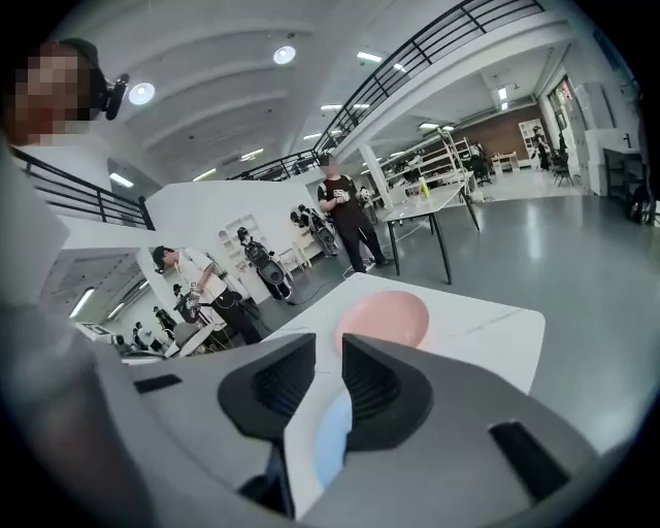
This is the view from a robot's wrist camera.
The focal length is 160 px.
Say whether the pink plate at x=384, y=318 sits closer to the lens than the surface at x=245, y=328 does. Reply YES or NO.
YES.
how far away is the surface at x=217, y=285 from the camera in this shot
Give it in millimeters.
Roughly 1472 millimeters.
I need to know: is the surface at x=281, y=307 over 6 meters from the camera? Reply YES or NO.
NO.
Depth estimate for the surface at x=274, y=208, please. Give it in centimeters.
Looks like 381.0 centimeters.
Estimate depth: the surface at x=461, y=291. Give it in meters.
It's roughly 1.122 meters from the lens.
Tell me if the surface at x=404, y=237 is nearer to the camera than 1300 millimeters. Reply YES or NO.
NO.
